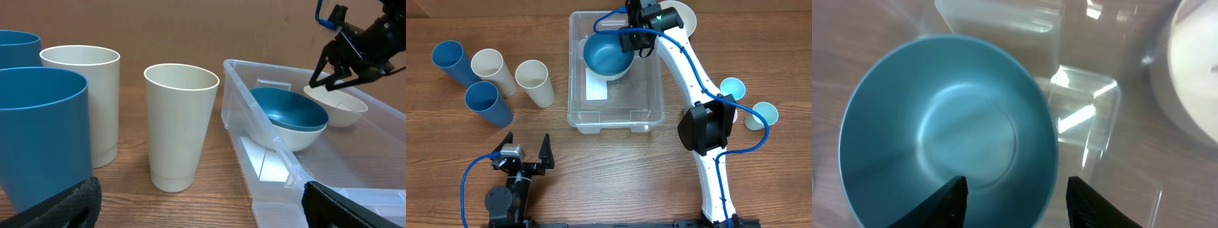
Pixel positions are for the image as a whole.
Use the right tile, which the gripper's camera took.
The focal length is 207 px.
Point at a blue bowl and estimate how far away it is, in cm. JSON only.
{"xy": [939, 132], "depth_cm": 20.0}
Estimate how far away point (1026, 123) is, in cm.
18.1
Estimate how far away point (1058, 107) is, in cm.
22.5
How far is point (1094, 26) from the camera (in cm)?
22.5
